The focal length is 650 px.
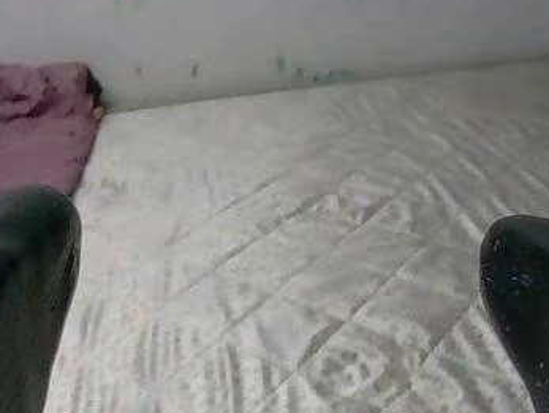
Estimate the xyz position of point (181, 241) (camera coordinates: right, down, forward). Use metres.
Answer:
(-0.127, 0.047, 0.867)

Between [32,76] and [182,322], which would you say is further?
[32,76]

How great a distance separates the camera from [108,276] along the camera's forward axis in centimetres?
80.6

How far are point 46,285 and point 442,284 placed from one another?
693 mm

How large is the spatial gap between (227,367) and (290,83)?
2.881 ft

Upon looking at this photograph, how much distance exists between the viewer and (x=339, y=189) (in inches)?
37.91

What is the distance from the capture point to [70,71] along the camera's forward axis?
124.2 cm

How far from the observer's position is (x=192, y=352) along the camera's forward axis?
0.67m

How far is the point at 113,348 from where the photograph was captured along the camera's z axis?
0.68m

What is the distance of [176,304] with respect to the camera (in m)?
0.74

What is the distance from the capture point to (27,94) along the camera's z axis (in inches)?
48.65

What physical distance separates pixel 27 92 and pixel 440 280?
888 millimetres

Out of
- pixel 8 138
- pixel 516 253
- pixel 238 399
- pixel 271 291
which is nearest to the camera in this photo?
pixel 516 253

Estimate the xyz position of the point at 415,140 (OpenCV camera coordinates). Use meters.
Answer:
(0.237, -0.113, 1.102)

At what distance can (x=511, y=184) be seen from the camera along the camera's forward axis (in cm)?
94.0

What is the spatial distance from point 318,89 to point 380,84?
0.431 feet

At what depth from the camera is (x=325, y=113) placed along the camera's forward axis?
125.1 centimetres

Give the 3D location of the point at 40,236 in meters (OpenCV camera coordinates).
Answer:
(-0.032, 0.004, 0.085)

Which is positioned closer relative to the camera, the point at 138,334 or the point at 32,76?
the point at 138,334

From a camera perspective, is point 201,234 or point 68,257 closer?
point 68,257

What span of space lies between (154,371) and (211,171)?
46.5 cm

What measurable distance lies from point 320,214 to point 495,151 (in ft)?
1.10

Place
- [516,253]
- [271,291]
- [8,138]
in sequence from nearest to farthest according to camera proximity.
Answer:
[516,253] → [271,291] → [8,138]
